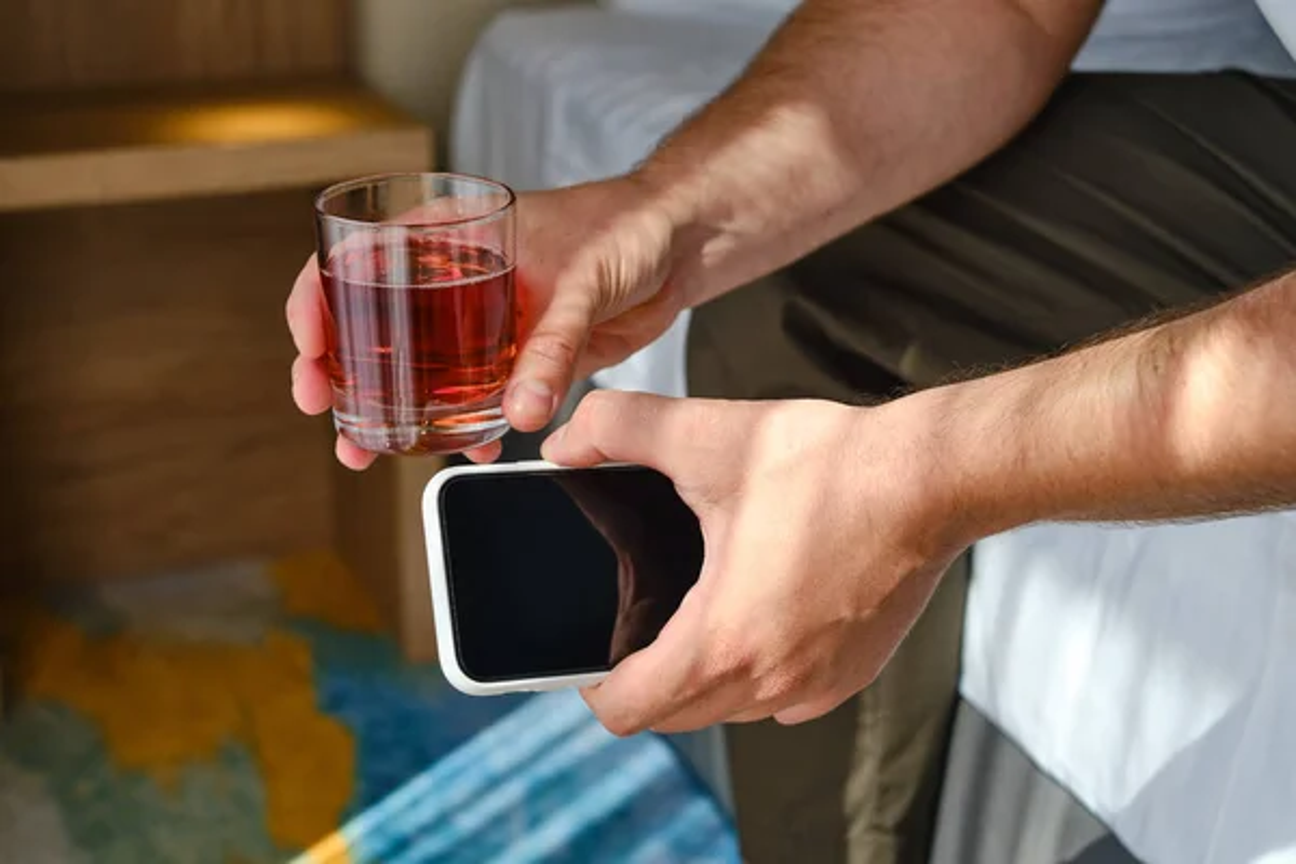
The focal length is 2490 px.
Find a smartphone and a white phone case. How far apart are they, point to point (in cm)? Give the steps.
Smartphone: pixel (554, 571), depth ≈ 84.2 cm
White phone case: pixel (443, 592), depth ≈ 82.1 cm
Difference across the image ≈ 3.6 cm
Depth difference = 84.2 - 82.1 = 2.1 cm
Distance = sqrt(difference across the image^2 + depth difference^2) = sqrt(3.6^2 + 2.1^2) = 4.2 cm
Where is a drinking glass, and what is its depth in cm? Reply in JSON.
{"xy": [417, 309], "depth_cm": 79.9}
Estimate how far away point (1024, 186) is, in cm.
107.1
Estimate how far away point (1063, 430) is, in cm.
76.8
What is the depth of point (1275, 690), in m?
0.802
